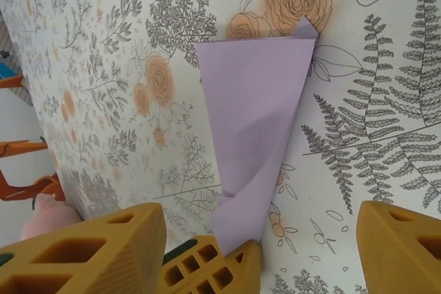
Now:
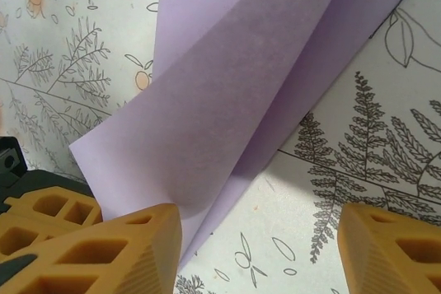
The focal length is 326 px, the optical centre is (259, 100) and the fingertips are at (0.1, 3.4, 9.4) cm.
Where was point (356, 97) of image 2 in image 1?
[320, 106]
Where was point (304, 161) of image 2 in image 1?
[317, 154]
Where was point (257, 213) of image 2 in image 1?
[312, 200]
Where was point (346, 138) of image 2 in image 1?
[327, 130]
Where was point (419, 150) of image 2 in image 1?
[357, 117]
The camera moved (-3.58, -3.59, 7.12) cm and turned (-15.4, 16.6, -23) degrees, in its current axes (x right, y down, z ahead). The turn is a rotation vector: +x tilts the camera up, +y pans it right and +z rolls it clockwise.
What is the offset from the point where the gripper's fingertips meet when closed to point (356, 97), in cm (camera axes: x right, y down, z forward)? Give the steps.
Same point in image 1: (320, 106)
Lens distortion: small
With the camera's turn undone = (320, 106) rotated by (15.4, -16.6, 23) degrees = (238, 24)
Shift in x = 238 - 356 = -118 px
Pixels from centre = 238 - 259 = -21 px
Depth = (focal length × move right - pixels from centre × move ahead) / shift = (326 × (-3.58) - (-21) × 7.12) / (-118) = (-1167.08 - (-149.52)) / (-118) = -1017.56 / (-118) = 8.6 cm
Right of the camera = (x - centre x) × depth / focal length = (356 - 259) × 8.6 / 326 = 2.6 cm
Down from the camera = (y - centre y) × depth / focal length = (97 - 100) × 8.6 / 326 = -0.1 cm
From the fingertips = (right, down, depth) - fingertips = (2.6, -0.1, 8.6) - (0.1, 3.4, 9.4) = (2.5, -3.5, -0.8) cm
Between the fingers? no
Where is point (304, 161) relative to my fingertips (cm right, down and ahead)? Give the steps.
Same point in image 1: (317, 154)
Lens distortion: small
With the camera's turn undone = (317, 154) rotated by (15.4, -16.6, 23) degrees = (216, 67)
Shift in y = 67 - 161 = -94 px
Pixels from centre = 67 - 100 = -33 px
Depth = (focal length × move down - pixels from centre × move ahead) / shift = (326 × (-3.59) - (-33) × 7.12) / (-94) = (-1170.34 - (-234.96)) / (-94) = -935.38 / (-94) = 10.0 cm
Right of the camera = (x - centre x) × depth / focal length = (304 - 259) × 10.0 / 326 = 1.4 cm
Down from the camera = (y - centre y) × depth / focal length = (161 - 100) × 10.0 / 326 = 1.9 cm
From the fingertips = (right, down, depth) - fingertips = (1.4, 1.9, 10.0) - (0.1, 3.4, 9.4) = (1.3, -1.5, 0.6) cm
Between the fingers? maybe
